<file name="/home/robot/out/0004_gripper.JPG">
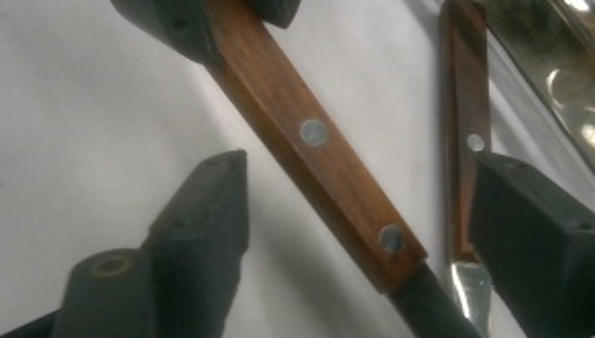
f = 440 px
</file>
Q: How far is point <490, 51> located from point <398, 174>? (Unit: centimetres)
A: around 6.7 centimetres
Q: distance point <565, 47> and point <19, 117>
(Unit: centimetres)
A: around 16.8 centimetres
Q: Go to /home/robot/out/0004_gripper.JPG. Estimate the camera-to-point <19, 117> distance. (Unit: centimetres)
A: around 12.7 centimetres
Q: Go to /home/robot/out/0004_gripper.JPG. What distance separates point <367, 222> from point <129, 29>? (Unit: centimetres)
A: around 10.1 centimetres
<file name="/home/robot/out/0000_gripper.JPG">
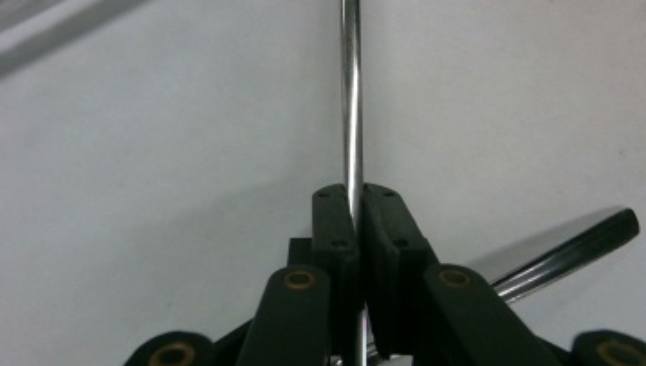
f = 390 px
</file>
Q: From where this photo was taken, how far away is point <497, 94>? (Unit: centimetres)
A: around 12.9 centimetres
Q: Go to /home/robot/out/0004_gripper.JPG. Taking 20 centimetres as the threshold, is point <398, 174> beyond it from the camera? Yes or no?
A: no
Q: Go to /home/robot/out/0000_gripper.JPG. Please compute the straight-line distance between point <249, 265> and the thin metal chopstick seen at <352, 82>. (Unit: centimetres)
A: around 6.5 centimetres
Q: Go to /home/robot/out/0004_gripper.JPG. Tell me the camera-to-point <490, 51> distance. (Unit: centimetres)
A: around 16.4 centimetres
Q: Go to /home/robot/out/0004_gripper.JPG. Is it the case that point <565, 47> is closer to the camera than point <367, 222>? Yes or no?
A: no
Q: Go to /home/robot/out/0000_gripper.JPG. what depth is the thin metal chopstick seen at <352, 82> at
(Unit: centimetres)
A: around 12.4 centimetres
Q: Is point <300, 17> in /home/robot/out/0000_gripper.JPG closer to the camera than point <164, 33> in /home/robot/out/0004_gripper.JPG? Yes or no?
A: no
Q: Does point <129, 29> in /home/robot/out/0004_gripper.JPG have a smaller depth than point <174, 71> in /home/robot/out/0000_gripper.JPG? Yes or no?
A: no
